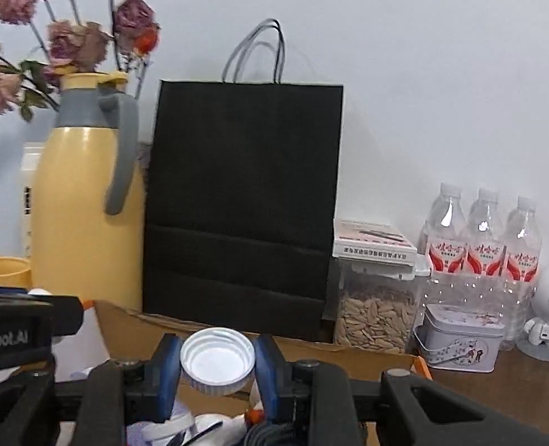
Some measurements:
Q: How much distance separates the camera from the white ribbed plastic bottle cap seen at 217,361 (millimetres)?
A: It's about 121 mm away.
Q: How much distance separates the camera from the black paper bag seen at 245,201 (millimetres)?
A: It's about 529 mm away.
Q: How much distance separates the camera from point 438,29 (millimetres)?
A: It's about 558 mm away.
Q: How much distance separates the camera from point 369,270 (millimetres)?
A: It's about 478 mm away.
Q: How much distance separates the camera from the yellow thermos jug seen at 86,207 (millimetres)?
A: It's about 408 mm away.
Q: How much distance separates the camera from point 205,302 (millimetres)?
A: It's about 545 mm away.
